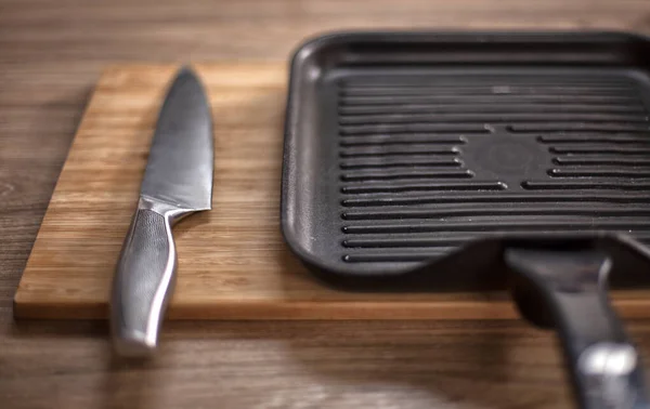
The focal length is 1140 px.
measured depth of the stainless steel knife handle at column 144, row 278 (millimetres)	718
the knife at column 158, row 215 distance to camera (millimetres)	776
point column 196, row 245 z-depth (millimetres)	784
point column 132, row 89 distance from lens (millimetres)	936
point column 265, row 140 z-depth (millimetres)	883
real distance the knife at column 158, row 215 to the stainless steel knife handle at column 144, row 278 (millimetres)	71
Euclidean point column 132, row 89–point column 265, row 140 (millimetres)	132
range to point column 356, row 168 (millimetres)	840
